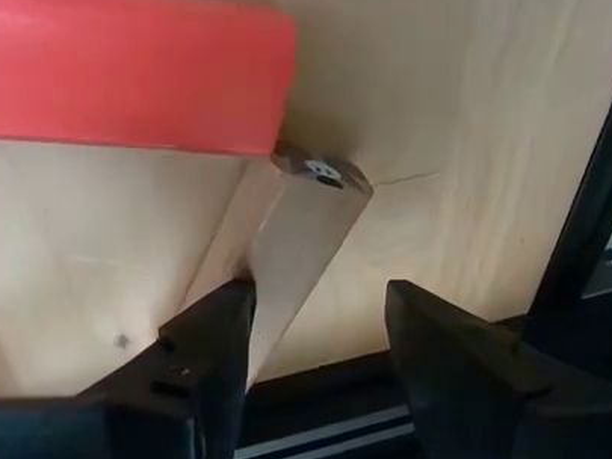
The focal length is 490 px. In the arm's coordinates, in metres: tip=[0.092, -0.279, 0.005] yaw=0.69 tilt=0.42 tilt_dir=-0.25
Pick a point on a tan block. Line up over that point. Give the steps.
Tan block: at (293, 230)
Where the gripper would land: (316, 296)
Offset right in the image ≈ -0.005 m
Offset up in the image ≈ 0.020 m
Image right, in the arm's axes = (cos(yaw), sin(yaw)) = (cos(0.69), sin(0.69)) = (0.771, 0.637)
Image up, in the arm's axes = (-sin(yaw), cos(yaw)) = (-0.637, 0.771)
Move = offset right * image right + offset up * image up = -0.005 * (0.771, 0.637) + 0.020 * (-0.637, 0.771) = (-0.017, 0.012) m
Target = tip + move = (0.092, -0.279) + (-0.017, 0.012) = (0.075, -0.267) m
Length of the move = sqrt((-0.017)^2 + 0.012^2) = 0.021 m
Already lined up (within 0.02 m)? 0.021 >= 0.02, so no
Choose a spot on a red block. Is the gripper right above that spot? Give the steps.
Red block: at (29, 71)
Where the gripper would land: (316, 296)
Offset right in the image ≈ -0.044 m
Offset up in the image ≈ 0.056 m
Image right, in the arm's axes = (cos(yaw), sin(yaw)) = (cos(0.69), sin(0.69)) = (0.771, 0.637)
Image up, in the arm's axes = (-sin(yaw), cos(yaw)) = (-0.637, 0.771)
Move = offset right * image right + offset up * image up = -0.044 * (0.771, 0.637) + 0.056 * (-0.637, 0.771) = (-0.070, 0.015) m
Target = tip + move = (0.092, -0.279) + (-0.070, 0.015) = (0.022, -0.264) m
Length of the move = sqrt((-0.070)^2 + 0.015^2) = 0.072 m
Lined up (within 0.02 m)? 0.072 >= 0.02, so no
